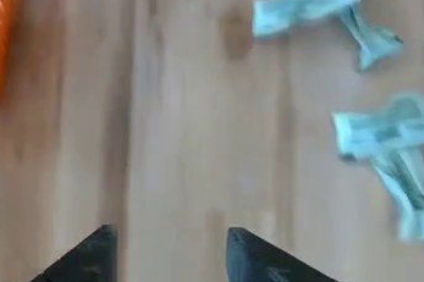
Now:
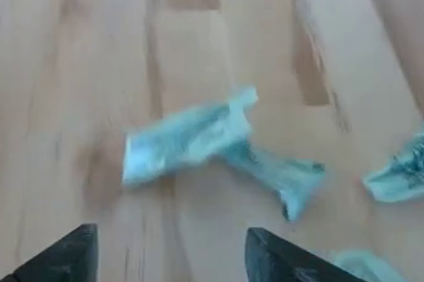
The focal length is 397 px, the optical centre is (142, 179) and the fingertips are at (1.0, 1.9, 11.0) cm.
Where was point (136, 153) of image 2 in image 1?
[263, 16]
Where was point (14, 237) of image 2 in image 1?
[179, 79]
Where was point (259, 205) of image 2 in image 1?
[347, 54]
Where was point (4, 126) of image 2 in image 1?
out of view
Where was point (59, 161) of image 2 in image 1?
[209, 19]
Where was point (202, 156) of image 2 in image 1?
[317, 17]
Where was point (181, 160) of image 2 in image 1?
[298, 21]
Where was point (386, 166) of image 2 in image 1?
out of view
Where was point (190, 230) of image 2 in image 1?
[297, 72]
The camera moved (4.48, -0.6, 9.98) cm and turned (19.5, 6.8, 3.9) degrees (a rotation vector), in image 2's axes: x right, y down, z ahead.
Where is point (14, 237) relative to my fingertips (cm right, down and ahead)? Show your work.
In image 1: (179, 79)
Lens distortion: small
Corrected for the turn = (179, 79) rotated by (-19.5, -6.8, -3.9) degrees = (129, 216)
Disparity in x = 129 - 14 = 115 px
Pixels from centre = 129 - 142 = -13 px
Depth = (focal length × move right - pixels from centre × move ahead) / disparity = (397 × 4.48 - (-13) × 9.98) / 115 = (1778.56 - (-129.74)) / 115 = 1908.3 / 115 = 16.6 cm
Right of the camera = (x - centre x) × depth / focal length = (14 - 142) × 16.6 / 397 = -5.4 cm
Down from the camera = (y - centre y) × depth / focal length = (237 - 179) × 16.6 / 397 = 2.4 cm
From the fingertips = (right, down, depth) - fingertips = (-5.4, 2.4, 16.6) - (1.0, 1.9, 11.0) = (-6.4, 0.5, 5.6) cm
Would the fingertips close on that exact spot? no
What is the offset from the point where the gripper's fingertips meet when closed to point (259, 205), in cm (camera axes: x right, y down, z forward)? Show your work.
In image 1: (347, 54)
Lens distortion: small, but the shift is too small to rely on once the turn is undone
Depth ≈ 17.4 cm
Right of the camera = (x - centre x) × depth / focal length = (259 - 142) × 17.4 / 397 = 5.1 cm
Down from the camera = (y - centre y) × depth / focal length = (205 - 179) × 17.4 / 397 = 1.1 cm
From the fingertips = (right, down, depth) - fingertips = (5.1, 1.1, 17.4) - (1.0, 1.9, 11.0) = (4.1, -0.8, 6.4) cm
Would the fingertips close on that exact spot? no
